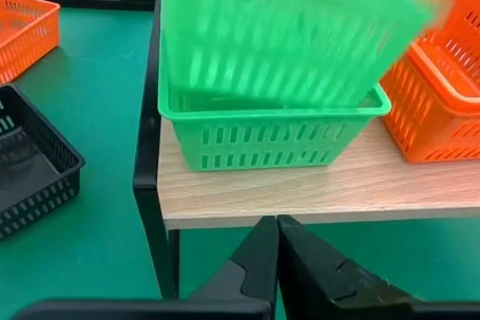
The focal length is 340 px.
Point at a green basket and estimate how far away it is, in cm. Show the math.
Location: (293, 40)
Edges: (166, 42), (410, 42)
Apparent size = 410 − 166 = 244 px
Physical size ≈ 9.9 cm
Distance from the camera = focal length × physical size / apparent size = 340 × 9.9 / 244 = 13.8 cm
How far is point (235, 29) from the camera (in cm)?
13.1
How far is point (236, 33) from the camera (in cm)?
13.2
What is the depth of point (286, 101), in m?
0.160
